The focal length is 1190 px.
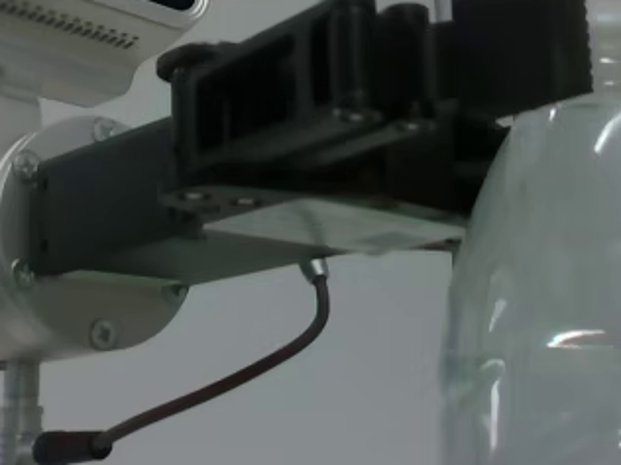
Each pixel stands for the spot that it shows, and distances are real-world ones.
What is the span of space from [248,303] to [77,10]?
523 mm

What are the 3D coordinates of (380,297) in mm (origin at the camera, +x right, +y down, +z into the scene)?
(47, 44, 806)

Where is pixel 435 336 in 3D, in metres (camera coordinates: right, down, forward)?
(0.086, 0.072, 0.820)

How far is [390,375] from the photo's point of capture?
811 millimetres

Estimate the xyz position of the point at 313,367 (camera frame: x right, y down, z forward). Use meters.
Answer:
(0.002, 0.090, 0.794)

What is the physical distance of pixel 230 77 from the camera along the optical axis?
150mm

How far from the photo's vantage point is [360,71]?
0.135 metres

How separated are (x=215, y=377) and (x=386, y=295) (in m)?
0.128

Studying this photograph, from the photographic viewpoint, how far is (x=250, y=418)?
2.569 ft

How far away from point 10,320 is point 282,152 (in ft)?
0.290

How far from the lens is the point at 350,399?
80.3 cm

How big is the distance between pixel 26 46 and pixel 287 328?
0.531 meters

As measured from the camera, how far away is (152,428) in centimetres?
76.3

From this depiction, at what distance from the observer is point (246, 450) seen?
78.3cm

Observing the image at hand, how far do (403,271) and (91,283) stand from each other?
599 millimetres

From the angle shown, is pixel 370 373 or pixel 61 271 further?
pixel 370 373

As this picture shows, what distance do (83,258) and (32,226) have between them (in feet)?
0.049

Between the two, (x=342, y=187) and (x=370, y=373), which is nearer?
(x=342, y=187)

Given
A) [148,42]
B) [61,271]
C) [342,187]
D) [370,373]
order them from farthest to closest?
[370,373]
[148,42]
[61,271]
[342,187]

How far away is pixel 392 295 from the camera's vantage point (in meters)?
0.809

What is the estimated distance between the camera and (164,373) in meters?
0.764

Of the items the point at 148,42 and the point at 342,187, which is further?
the point at 148,42

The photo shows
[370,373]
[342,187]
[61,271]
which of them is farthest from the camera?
[370,373]
